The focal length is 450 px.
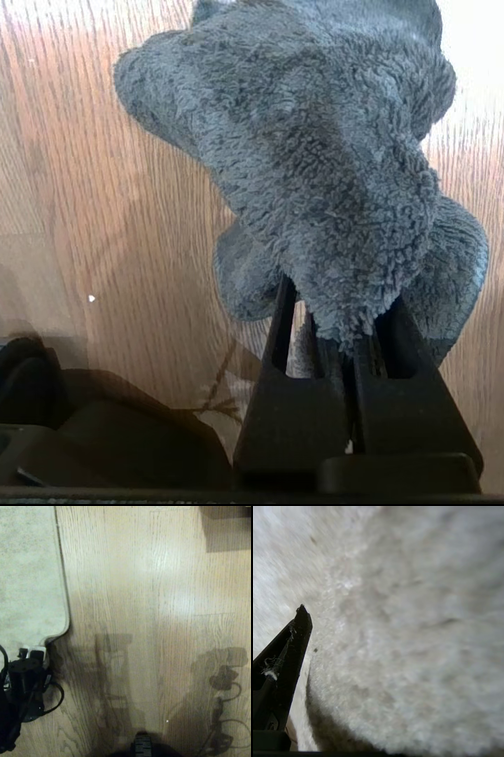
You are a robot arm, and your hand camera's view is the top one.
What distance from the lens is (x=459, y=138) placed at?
40.2 centimetres

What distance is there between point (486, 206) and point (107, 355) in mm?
454

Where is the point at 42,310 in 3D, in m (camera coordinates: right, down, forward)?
(-0.238, 0.069, 0.536)

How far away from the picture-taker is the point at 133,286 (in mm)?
510

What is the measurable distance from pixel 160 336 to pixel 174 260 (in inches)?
3.90

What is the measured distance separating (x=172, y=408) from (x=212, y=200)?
0.274 meters

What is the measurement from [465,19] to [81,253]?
438 mm

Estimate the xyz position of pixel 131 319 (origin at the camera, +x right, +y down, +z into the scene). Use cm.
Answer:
(-13.5, 7.7, 52.6)

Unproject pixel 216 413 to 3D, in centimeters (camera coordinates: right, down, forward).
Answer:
(-4.3, 20.2, 56.1)

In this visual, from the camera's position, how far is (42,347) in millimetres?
540

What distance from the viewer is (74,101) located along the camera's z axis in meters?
0.441

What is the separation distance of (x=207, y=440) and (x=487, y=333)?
1.171ft

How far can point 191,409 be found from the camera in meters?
0.564

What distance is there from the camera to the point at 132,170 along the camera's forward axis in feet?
1.510

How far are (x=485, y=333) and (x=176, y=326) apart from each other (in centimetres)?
34.8

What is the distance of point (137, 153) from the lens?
45.2 centimetres

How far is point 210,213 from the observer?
0.467m

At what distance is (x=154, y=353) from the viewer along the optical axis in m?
0.540
